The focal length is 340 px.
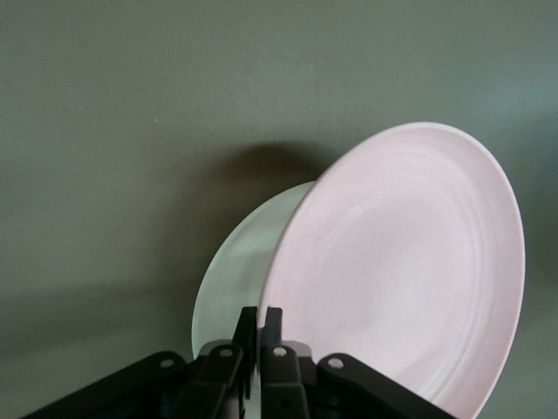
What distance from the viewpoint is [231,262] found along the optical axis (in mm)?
225

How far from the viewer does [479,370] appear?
0.680 ft

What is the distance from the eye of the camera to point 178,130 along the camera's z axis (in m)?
0.207

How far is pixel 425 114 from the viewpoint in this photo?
0.278 metres

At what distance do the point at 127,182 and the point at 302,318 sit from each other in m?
0.129

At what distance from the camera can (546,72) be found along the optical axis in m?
0.320

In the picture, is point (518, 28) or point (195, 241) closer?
point (195, 241)

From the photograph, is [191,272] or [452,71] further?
[452,71]

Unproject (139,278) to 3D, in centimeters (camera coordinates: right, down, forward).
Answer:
(-9.0, 4.1, 21.4)

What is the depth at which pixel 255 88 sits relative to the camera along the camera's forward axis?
0.221 m

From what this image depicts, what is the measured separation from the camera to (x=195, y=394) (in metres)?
0.091

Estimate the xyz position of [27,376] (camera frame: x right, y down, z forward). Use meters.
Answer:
(-0.151, 0.097, 0.199)

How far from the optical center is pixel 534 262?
373mm

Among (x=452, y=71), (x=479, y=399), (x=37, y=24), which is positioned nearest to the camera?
(x=37, y=24)

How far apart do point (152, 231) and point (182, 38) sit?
4.63 inches

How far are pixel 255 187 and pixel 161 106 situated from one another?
77 millimetres

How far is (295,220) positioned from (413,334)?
0.117 meters

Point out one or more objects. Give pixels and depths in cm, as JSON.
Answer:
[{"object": "pale plate", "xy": [235, 278], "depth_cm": 22.2}]
